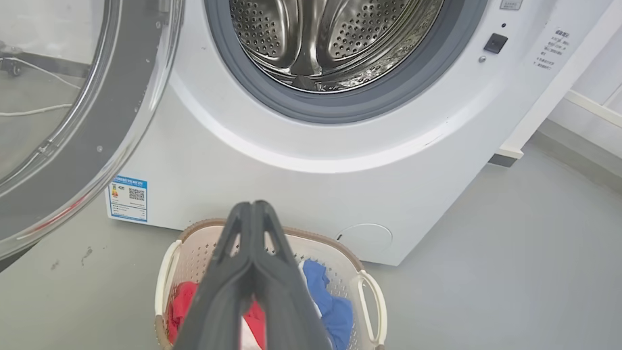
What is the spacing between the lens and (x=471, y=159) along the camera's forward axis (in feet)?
1.83

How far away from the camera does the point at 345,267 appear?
553 mm

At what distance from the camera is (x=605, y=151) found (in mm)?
1647

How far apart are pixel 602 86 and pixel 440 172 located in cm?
155.5

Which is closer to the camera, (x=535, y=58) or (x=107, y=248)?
(x=535, y=58)

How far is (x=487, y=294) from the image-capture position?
31.51 inches

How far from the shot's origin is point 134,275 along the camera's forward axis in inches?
21.37

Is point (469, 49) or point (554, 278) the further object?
point (554, 278)

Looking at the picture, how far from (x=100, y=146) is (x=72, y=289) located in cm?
34.7

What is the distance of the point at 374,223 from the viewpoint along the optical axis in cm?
63.8

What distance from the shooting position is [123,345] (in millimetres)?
455

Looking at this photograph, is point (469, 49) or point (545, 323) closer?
point (469, 49)

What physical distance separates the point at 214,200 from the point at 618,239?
1339mm

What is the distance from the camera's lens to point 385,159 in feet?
1.80

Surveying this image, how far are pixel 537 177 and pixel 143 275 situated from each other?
143.2 cm

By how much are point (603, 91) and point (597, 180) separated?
1.393 ft

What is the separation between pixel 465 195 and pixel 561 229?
1.070 ft

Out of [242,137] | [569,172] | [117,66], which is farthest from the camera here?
[569,172]

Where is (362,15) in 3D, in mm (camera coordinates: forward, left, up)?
(788, -113, 362)

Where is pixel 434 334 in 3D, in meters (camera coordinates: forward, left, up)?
(0.669, -0.240, -0.314)

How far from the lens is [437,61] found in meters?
0.47

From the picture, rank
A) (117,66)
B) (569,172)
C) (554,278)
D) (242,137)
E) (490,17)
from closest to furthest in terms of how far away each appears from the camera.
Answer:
(117,66)
(490,17)
(242,137)
(554,278)
(569,172)

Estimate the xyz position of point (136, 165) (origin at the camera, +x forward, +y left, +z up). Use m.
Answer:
(0.513, 0.286, 0.016)
